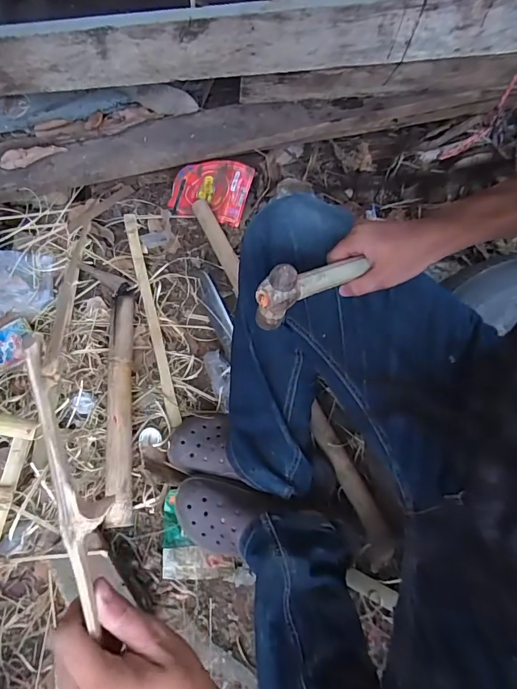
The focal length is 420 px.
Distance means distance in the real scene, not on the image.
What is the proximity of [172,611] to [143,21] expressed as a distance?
37.80 inches

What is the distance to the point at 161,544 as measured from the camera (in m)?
0.705

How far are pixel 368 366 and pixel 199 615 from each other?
0.471m

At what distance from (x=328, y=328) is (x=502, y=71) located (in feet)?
2.656

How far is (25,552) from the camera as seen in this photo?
0.642 meters

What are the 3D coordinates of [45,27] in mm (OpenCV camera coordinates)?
(-371, -553, 619)

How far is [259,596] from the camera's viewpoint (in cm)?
57.1

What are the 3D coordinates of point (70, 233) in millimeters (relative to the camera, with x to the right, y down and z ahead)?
(-433, -254, 866)

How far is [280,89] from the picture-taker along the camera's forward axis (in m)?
0.878

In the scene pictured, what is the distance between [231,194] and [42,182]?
41.8cm

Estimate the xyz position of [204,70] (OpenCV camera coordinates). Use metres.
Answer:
(-0.106, -0.512, 0.725)

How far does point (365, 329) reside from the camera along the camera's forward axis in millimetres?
531

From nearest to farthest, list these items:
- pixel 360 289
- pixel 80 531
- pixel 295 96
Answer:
pixel 80 531, pixel 360 289, pixel 295 96

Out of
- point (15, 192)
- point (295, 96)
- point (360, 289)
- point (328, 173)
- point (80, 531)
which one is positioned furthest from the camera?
point (328, 173)

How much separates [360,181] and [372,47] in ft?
1.002

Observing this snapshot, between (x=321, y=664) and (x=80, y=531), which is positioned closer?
(x=80, y=531)

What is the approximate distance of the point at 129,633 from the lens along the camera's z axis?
0.869 feet

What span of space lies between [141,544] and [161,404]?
0.757ft

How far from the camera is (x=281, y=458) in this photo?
0.671 m

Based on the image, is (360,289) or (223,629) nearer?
(360,289)

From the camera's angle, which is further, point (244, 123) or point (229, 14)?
point (244, 123)

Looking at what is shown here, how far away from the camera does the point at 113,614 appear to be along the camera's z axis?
261 mm

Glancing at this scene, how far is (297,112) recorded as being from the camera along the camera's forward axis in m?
0.918
